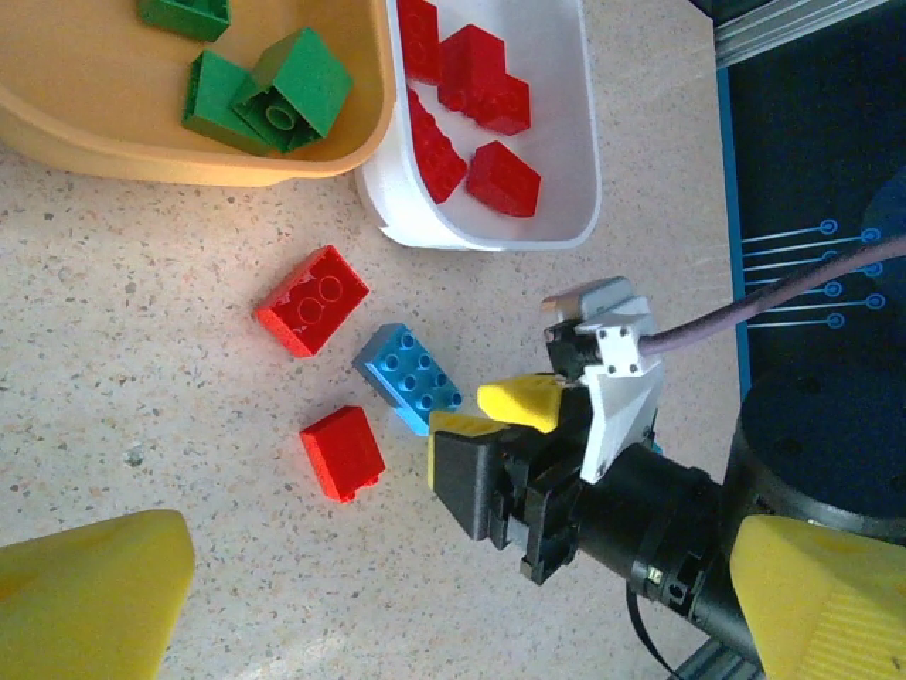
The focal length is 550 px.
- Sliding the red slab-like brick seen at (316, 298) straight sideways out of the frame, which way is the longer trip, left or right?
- Right
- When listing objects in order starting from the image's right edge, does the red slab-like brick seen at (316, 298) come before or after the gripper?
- After
